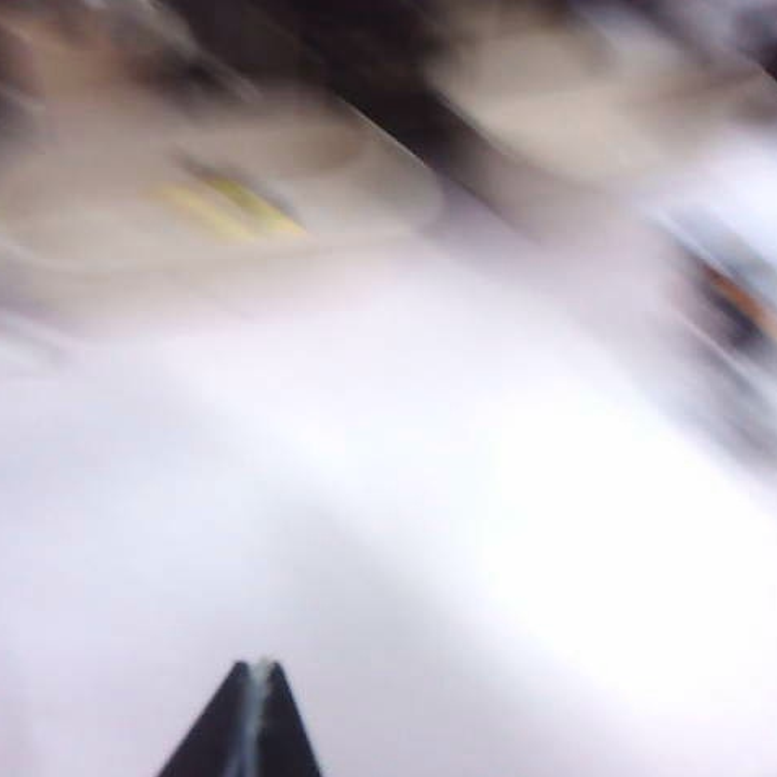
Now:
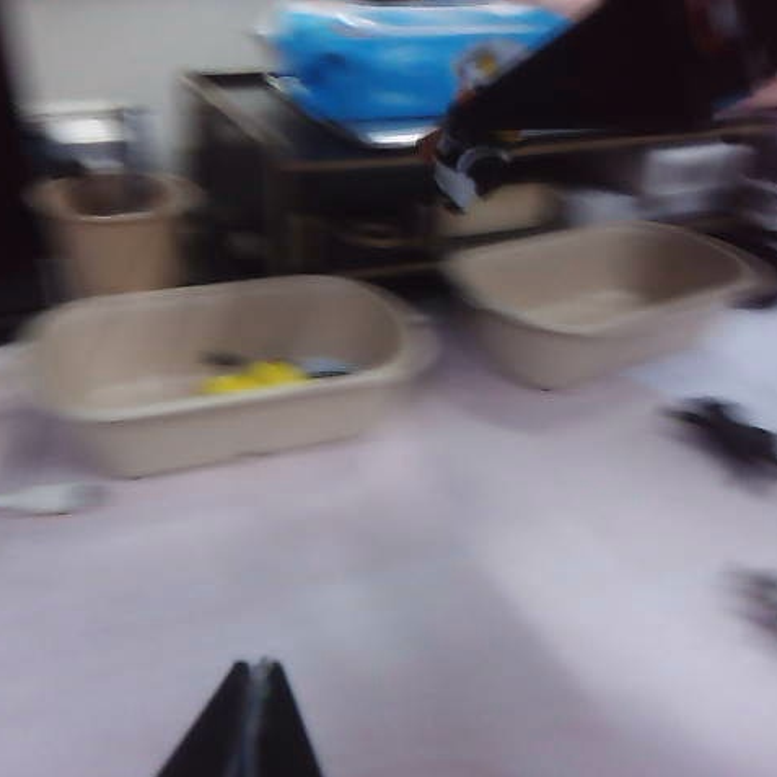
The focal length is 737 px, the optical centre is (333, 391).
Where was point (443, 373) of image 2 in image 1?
[437, 218]
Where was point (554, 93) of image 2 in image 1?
moved
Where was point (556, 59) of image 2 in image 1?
moved
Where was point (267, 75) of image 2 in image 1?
out of view
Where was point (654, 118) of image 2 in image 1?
moved
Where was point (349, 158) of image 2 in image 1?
out of view
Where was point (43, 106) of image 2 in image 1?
out of view
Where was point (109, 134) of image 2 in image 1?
out of view
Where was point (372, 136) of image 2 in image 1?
out of view
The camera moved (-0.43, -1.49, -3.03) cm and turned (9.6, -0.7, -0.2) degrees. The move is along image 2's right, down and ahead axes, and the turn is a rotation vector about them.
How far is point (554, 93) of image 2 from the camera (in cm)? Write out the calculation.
Match in image 1: it moved, so can't triangulate
Estimated depth ≈ 23.8 cm
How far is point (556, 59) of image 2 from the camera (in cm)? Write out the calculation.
Match in image 1: it moved, so can't triangulate
Estimated depth ≈ 23.6 cm
